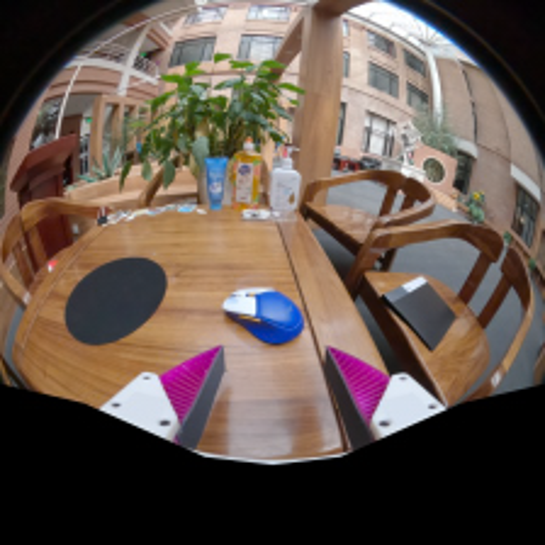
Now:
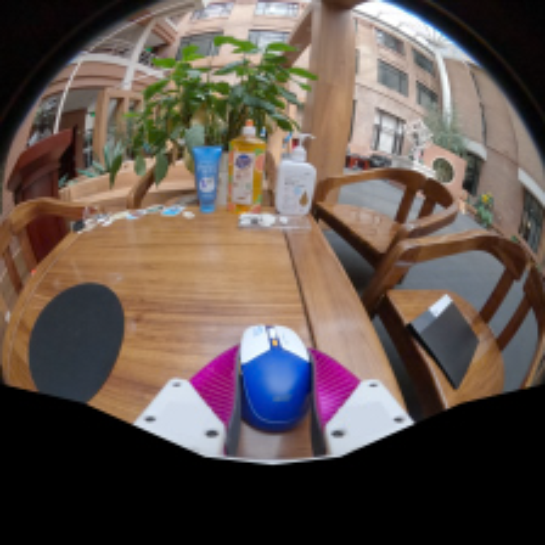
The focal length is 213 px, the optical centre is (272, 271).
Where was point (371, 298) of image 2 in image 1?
[351, 279]
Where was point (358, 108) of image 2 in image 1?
[349, 111]
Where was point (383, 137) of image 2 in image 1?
[373, 139]
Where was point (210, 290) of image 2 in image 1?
[227, 257]
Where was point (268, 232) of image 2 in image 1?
[265, 222]
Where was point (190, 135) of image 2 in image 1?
[197, 146]
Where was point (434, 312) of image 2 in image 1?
[407, 288]
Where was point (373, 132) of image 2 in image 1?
[363, 135]
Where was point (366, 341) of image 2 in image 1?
[333, 286]
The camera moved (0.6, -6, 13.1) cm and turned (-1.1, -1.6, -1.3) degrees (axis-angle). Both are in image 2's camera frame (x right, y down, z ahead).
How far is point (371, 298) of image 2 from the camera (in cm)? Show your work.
Match in image 1: (351, 279)
Lens distortion: too large to triangulate
Depth by eye: about 60.2 cm
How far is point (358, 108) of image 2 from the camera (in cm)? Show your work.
Match in image 1: (349, 111)
Lens distortion: too large to triangulate
Depth by eye: about 461.5 cm
